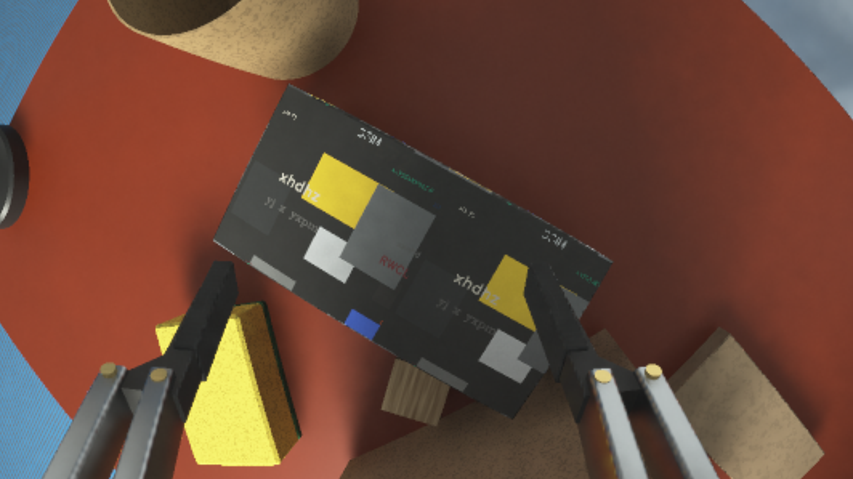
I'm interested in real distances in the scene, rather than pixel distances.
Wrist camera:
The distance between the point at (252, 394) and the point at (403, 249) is 13.3 cm.
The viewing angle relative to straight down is 9 deg.
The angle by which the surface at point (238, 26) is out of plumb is 1 deg.
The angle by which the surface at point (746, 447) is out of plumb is 90 deg.
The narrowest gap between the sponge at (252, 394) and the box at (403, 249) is 4.5 cm.
